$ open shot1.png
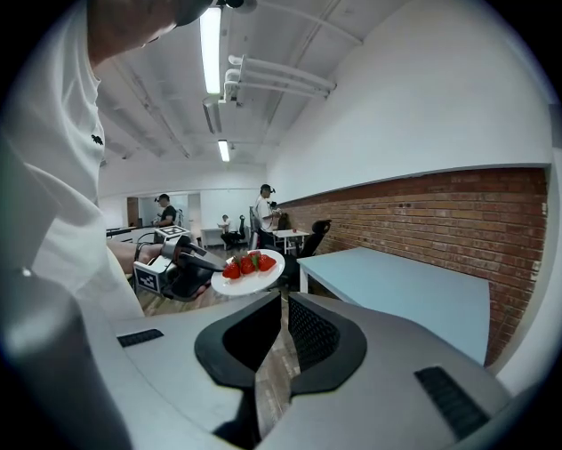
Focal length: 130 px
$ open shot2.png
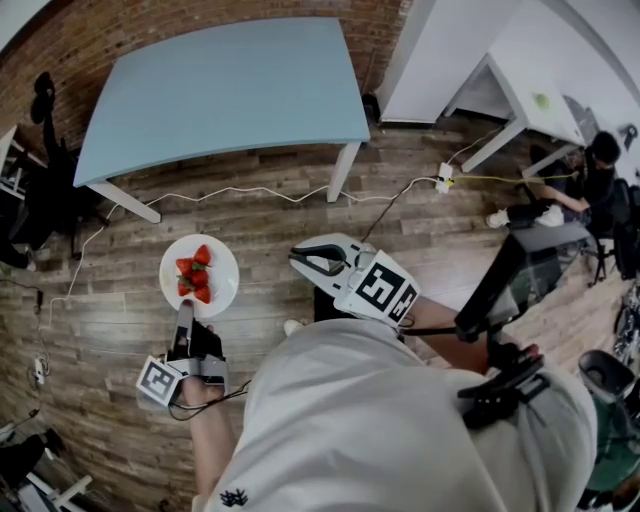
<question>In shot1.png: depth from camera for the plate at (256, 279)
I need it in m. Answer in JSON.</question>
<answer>{"value_m": 0.25}</answer>
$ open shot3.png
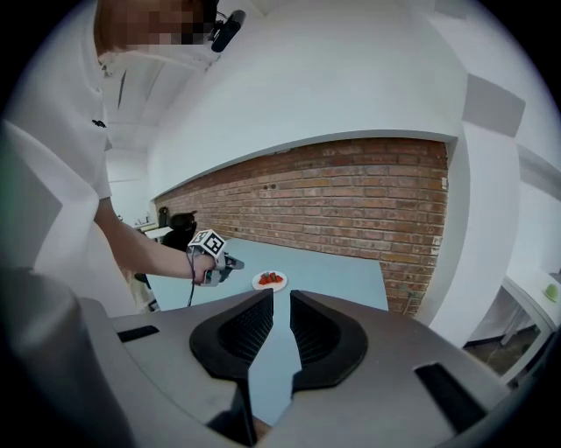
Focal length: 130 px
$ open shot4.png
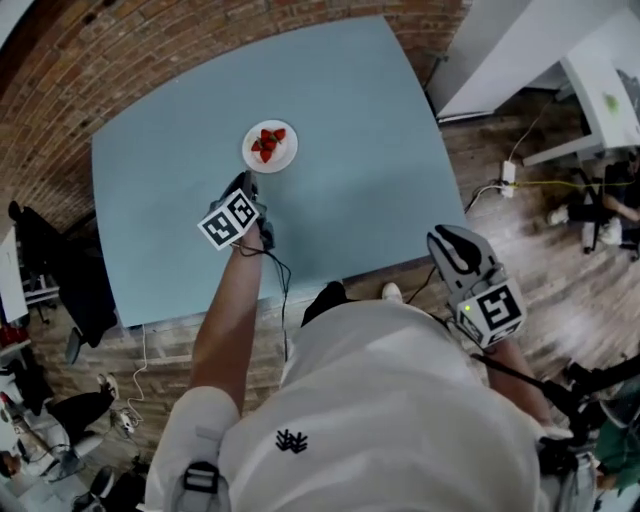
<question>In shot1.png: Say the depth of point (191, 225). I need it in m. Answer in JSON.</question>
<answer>{"value_m": 4.12}</answer>
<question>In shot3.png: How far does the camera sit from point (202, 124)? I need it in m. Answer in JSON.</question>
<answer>{"value_m": 1.02}</answer>
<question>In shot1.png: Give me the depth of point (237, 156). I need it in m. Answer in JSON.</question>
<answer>{"value_m": 4.09}</answer>
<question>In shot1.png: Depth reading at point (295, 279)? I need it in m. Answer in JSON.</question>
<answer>{"value_m": 1.68}</answer>
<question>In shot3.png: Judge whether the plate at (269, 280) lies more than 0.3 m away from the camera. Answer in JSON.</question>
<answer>{"value": true}</answer>
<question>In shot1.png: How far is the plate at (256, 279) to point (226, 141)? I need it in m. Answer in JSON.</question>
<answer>{"value_m": 3.46}</answer>
